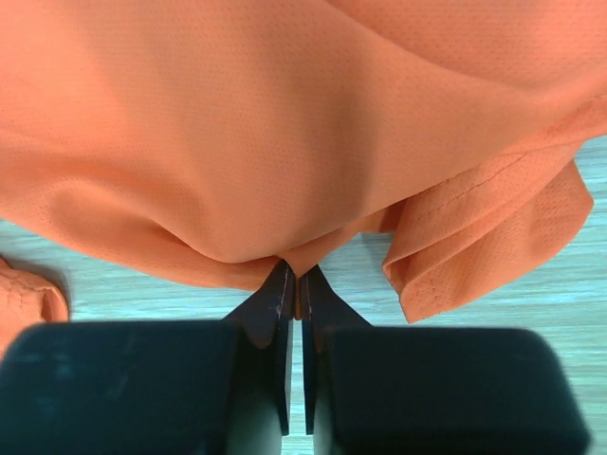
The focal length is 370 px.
The distance between the lens and the point at [249, 282] is 15 cm.
Taking depth into account, the point at [456, 245] and the point at [501, 225] are 2 cm apart.
In terms of distance to the camera, between the point at [229, 47] and the point at [569, 324] the larger belongs to the point at [569, 324].
From the lens, the point at [501, 225] is about 13 cm away.
The camera is separated from the point at [399, 275] by 14 cm.
Looking through the camera, the point at [352, 423] is about 4 cm away.
The camera is separated from the point at [456, 245] by 13 cm.
